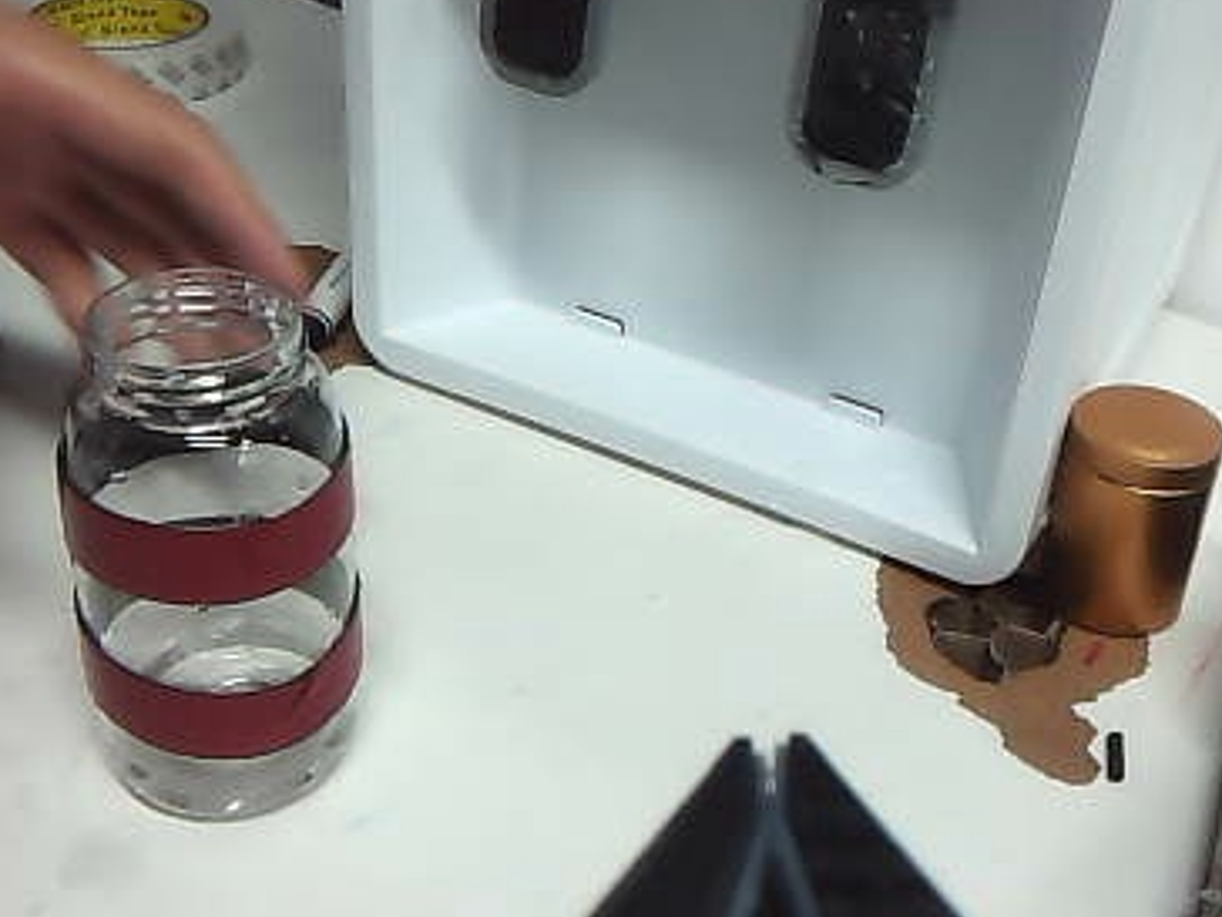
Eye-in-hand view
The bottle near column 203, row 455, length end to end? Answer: about 5.3 inches
